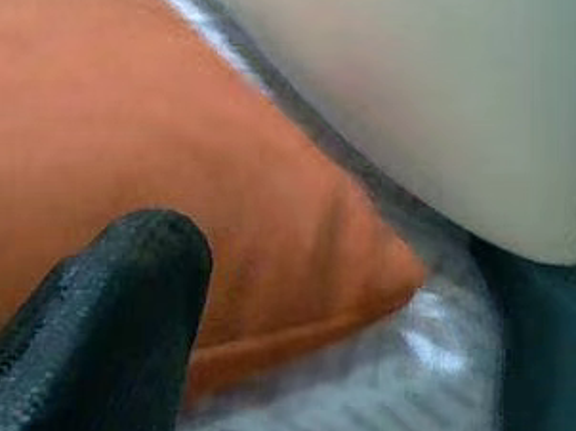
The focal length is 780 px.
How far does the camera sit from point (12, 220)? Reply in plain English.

Measured from the camera, point (12, 220) is 282 mm away.

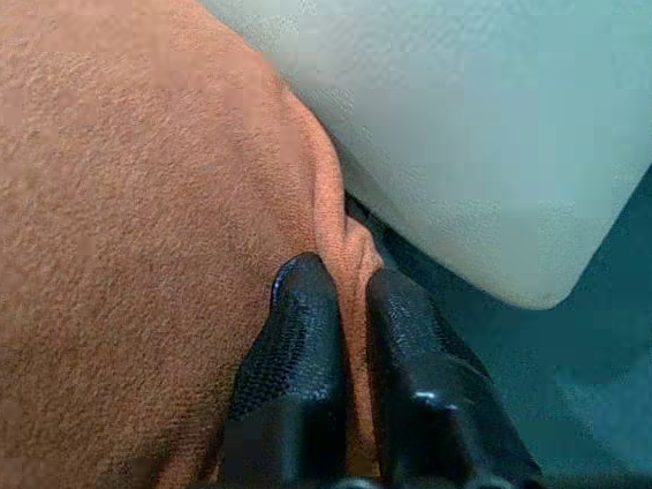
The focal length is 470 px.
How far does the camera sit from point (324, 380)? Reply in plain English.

Measured from the camera, point (324, 380) is 63 mm away.

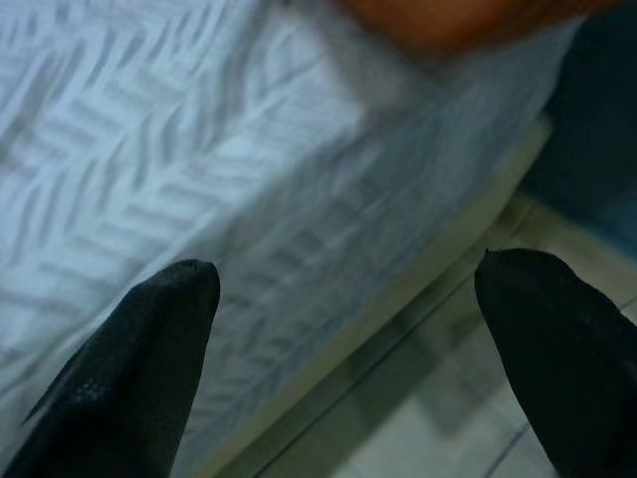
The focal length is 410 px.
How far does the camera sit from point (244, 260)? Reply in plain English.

Measured from the camera, point (244, 260) is 174 mm away.

